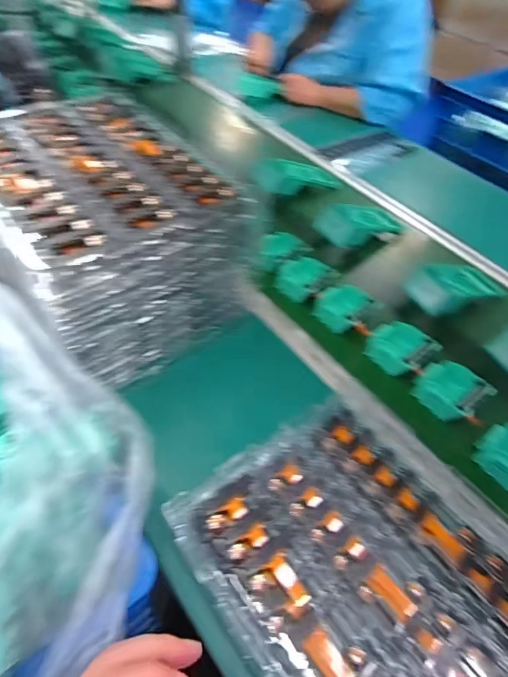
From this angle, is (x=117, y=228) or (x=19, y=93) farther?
(x=19, y=93)

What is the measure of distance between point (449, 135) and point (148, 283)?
1.498 meters

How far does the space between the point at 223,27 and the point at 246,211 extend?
6.202ft

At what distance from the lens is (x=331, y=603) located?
0.388 metres

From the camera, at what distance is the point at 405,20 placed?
118.2cm

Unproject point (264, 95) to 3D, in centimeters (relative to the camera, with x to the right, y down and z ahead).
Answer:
(3.1, -73.2, 131.8)

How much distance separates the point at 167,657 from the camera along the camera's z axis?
0.803 feet

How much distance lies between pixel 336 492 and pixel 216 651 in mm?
190

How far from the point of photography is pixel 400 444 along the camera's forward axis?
0.505m

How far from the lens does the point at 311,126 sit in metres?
1.292

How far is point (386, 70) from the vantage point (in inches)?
49.56

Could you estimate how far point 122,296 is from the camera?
45.7 cm

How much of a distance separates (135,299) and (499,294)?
0.639 meters

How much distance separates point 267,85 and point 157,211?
3.509ft

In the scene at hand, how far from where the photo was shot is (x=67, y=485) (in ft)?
1.211

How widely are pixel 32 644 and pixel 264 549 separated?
0.657 feet

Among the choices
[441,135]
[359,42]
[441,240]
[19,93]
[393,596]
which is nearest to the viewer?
[393,596]

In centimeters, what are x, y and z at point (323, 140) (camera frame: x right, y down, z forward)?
(20.2, -57.5, 126.3)

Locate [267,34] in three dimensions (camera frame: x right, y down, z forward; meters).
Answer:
(0.044, -0.994, 1.439)

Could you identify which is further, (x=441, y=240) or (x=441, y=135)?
(x=441, y=135)

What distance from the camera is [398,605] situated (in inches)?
15.55

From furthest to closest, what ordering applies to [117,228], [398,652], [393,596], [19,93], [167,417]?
[19,93]
[167,417]
[117,228]
[393,596]
[398,652]

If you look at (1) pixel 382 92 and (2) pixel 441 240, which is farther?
(1) pixel 382 92
